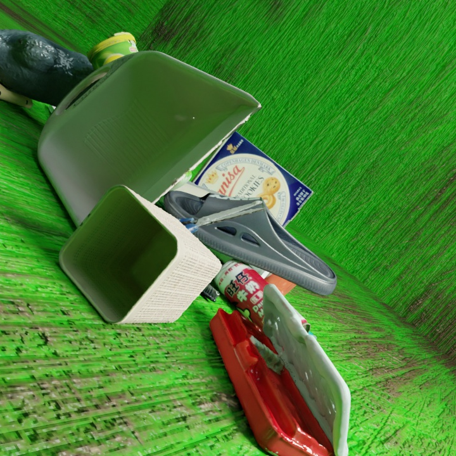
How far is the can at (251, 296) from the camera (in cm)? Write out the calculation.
Opposite edges: (235, 260), (307, 332)
Actual size across the view ≈ 13.2 cm
Apparent size = sqrt((307 - 235)^2 + (332 - 260)^2) = 102 px
Focal length ≈ 580 px
Depth = focal length * actual size / apparent size = 580 * 13.2 / 102 = 75.1 cm
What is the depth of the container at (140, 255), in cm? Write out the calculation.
Opposite edges: (84, 220), (186, 309)
Actual size across the view ≈ 12.1 cm
Apparent size = sqrt((186 - 84)^2 + (309 - 220)^2) = 135 px
Depth = focal length * actual size / apparent size = 580 * 12.1 / 135 = 52.0 cm
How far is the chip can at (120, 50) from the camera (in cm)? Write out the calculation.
Opposite edges: (106, 38), (187, 181)
Actual size across the view ≈ 22.8 cm
Apparent size = sqrt((187 - 106)^2 + (181 - 38)^2) = 164 px
Depth = focal length * actual size / apparent size = 580 * 22.8 / 164 = 80.6 cm
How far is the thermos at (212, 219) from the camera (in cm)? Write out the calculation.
Opposite edges: (176, 191), (270, 274)
Actual size across the view ≈ 20.7 cm
Apparent size = sqrt((270 - 176)^2 + (274 - 191)^2) = 125 px
Depth = focal length * actual size / apparent size = 580 * 20.7 / 125 = 96.0 cm
